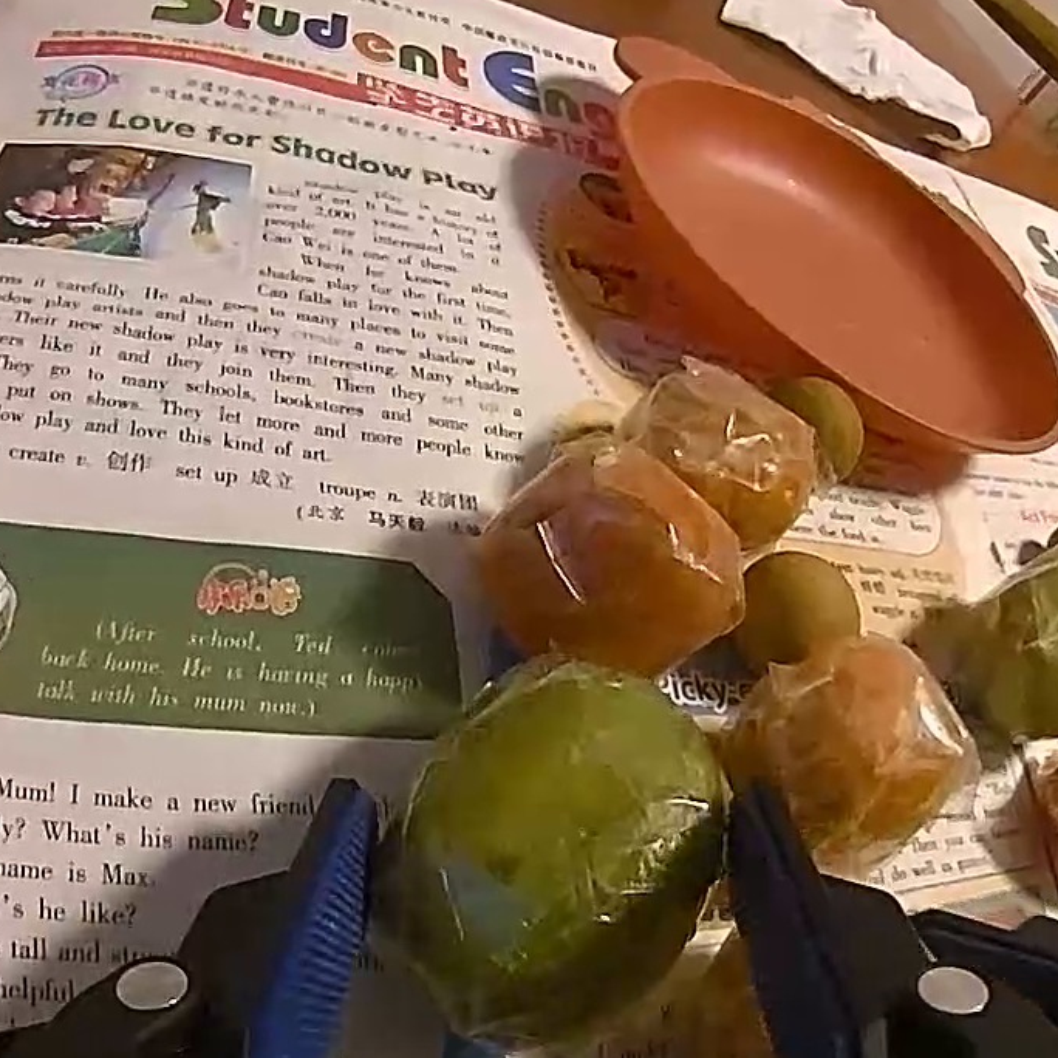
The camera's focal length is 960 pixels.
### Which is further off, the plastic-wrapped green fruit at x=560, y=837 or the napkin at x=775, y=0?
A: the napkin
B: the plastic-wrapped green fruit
A: the napkin

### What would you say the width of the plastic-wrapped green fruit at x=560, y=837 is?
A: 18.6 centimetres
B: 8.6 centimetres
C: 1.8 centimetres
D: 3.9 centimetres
D: 3.9 centimetres

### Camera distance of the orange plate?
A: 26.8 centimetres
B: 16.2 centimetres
A: 26.8 centimetres

